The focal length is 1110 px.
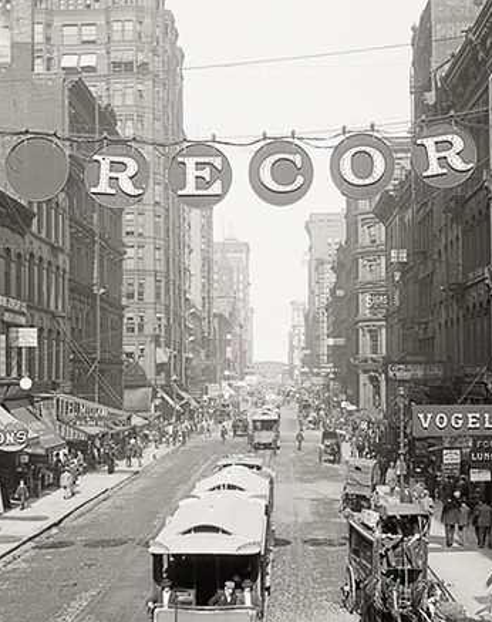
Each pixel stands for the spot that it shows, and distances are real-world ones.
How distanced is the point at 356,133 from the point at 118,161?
383cm

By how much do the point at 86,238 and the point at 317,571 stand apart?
158 ft

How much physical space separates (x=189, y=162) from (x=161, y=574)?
7.02m

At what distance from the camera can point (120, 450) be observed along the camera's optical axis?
2626 inches

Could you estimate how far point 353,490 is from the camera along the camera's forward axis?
39773 mm

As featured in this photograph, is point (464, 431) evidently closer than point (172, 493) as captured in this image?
Yes

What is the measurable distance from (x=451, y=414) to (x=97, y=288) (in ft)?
157

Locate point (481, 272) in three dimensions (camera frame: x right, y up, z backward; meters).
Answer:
(9.45, 1.55, -44.55)

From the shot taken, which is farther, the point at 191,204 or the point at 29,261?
the point at 29,261

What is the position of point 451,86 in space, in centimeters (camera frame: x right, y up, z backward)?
(913, 998, -4878)

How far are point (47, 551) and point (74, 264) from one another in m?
38.9

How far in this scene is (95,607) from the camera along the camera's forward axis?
24.4 meters

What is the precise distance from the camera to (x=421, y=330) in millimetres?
64752

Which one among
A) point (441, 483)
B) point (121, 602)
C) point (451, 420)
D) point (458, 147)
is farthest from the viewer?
point (441, 483)

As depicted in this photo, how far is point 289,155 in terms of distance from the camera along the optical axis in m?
17.6

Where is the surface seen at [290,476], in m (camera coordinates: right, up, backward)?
(2.34, -8.61, -58.58)

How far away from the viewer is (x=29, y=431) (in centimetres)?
3828

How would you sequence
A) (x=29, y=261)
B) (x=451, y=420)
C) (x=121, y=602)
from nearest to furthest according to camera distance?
(x=121, y=602) → (x=451, y=420) → (x=29, y=261)

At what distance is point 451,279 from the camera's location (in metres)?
52.9

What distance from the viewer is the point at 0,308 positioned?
49971 mm

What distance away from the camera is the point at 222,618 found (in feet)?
59.3

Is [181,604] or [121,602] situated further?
[121,602]

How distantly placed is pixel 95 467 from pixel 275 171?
4671 centimetres
